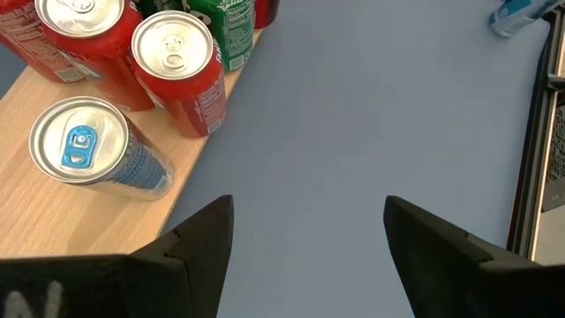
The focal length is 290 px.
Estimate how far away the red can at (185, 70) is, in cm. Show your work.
Physical span ≈ 5.8 cm
Opposite edges: (153, 95), (218, 46)
Apparent span = √((218 − 153)² + (95 − 46)²) = 81 px
Depth = focal length × physical span ÷ apparent span = 290 × 5.8 ÷ 81 = 20.8 cm
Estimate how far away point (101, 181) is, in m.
0.163
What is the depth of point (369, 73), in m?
0.419
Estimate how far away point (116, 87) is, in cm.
24.2
